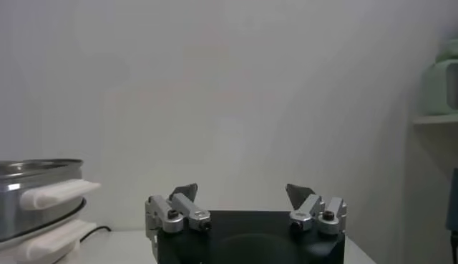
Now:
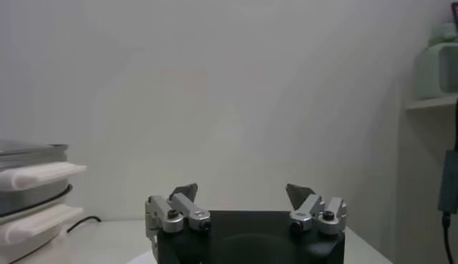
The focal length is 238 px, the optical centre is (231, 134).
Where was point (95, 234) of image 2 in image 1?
[105, 245]
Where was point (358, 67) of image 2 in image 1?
[364, 82]
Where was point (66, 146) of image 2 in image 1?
[81, 162]
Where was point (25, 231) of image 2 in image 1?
[45, 248]
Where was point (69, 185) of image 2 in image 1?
[83, 200]
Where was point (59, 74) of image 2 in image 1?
[73, 88]
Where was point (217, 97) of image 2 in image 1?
[224, 111]
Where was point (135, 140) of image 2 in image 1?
[145, 152]
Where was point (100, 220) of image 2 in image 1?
[110, 230]
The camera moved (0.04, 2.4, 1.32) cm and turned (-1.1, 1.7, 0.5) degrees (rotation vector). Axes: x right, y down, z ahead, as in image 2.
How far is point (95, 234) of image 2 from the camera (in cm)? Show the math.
Same point in image 1: (105, 245)
Lens distortion: small
Without the rotation = (105, 245) rotated by (1.1, -1.7, -0.5) degrees = (98, 242)
Shift in y = 242 - 234 = 8 px, too small to triangulate
Depth ≈ 55.7 cm
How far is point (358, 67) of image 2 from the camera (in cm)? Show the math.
Same point in image 1: (364, 82)
Lens distortion: small
Without the rotation = (364, 82) rotated by (1.1, -1.7, -0.5) degrees = (355, 77)
Shift in y = 77 - 67 = 10 px
Pixels from centre = 77 - 134 = -57 px
Depth = (focal length * move down - pixels from centre * move ahead) / shift = (238 * 2.4 - (-57) * 1.32) / 10 = (571.2 - (-75.24)) / 10 = 646.44 / 10 = 64.6 cm
